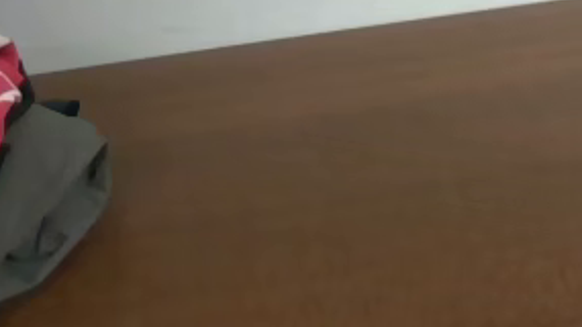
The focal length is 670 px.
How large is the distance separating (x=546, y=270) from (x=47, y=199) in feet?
0.886

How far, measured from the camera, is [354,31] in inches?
24.21

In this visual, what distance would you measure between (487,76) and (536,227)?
18.4 centimetres

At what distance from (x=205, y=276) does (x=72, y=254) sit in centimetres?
8.5

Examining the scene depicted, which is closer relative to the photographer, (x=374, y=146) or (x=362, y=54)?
(x=374, y=146)

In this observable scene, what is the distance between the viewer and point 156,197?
1.411ft

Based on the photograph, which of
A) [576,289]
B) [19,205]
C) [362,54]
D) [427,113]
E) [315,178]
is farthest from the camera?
[362,54]

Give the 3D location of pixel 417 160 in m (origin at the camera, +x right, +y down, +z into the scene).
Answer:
(0.082, -0.003, 0.435)

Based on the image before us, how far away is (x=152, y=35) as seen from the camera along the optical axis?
0.607 m

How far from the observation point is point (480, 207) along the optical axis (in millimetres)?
389

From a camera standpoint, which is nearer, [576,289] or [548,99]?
[576,289]

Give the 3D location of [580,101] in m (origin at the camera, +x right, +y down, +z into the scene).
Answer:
(0.209, -0.045, 0.476)

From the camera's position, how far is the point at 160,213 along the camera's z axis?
0.416 metres

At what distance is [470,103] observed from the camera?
1.601ft

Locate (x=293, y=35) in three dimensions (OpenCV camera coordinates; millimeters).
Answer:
(2, -122, 624)

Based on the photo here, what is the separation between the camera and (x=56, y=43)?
601 millimetres

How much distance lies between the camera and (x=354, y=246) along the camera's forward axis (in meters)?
0.373

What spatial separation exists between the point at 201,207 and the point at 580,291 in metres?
0.219

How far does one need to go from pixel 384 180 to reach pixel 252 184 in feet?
0.278

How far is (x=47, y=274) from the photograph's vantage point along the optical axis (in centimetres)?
37.8

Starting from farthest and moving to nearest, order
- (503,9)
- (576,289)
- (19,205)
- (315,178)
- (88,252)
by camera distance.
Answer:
(503,9) → (315,178) → (88,252) → (19,205) → (576,289)

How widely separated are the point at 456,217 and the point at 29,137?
0.252 metres

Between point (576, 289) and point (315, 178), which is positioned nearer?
point (576, 289)
